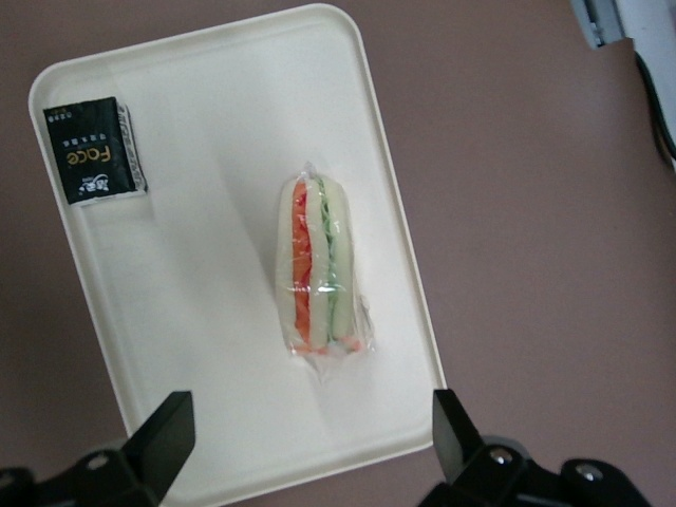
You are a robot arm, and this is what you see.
**distance from camera to the sandwich at (316,270)? Roughly is fine. Use a full sentence.**
As far as I can tell, the sandwich at (316,270) is 266 millimeters from the camera.

**What's the depth to the black packet at (96,149)? Roughly is fine. Tell me briefly.**
The depth of the black packet at (96,149) is 298 millimeters.

**Which is closer to where the photo was taken from, the point at (548,112) or the point at (450,438)? Use a full sentence.**
Of the point at (450,438) and the point at (548,112), the one nearer the lens is the point at (450,438).

**How far would I have to move to get from the sandwich at (316,270) to the black packet at (96,149) in a straight line? Roughly is fine. Use a full sentence.**
Measured in 3D, the distance from the sandwich at (316,270) to the black packet at (96,149) is 189 millimeters.

**Report the point-to-point distance between the point at (62,243) and the point at (532,22). Roughly is fine. Use a full sentence.**
The estimated distance from the point at (532,22) to the point at (62,243) is 432 millimeters.

**What's the distance from my viewpoint to the point at (216,22)? Roughly is fine. Use a full sentence.**
Looking through the camera, the point at (216,22) is about 326 millimeters away.

